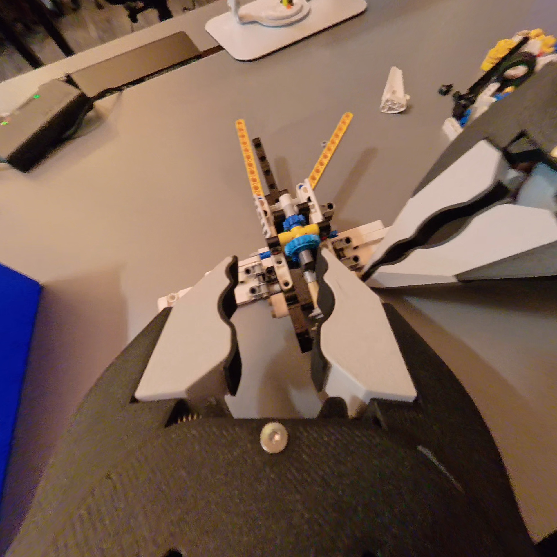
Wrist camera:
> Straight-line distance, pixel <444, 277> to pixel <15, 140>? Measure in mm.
461
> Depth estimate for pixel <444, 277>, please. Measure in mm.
125
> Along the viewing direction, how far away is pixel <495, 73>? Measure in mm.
246
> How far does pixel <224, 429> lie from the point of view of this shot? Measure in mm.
51
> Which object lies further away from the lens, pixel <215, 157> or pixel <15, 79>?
pixel <15, 79>
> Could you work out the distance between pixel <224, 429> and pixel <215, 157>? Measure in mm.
279
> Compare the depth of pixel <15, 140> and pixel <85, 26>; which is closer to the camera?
pixel <15, 140>
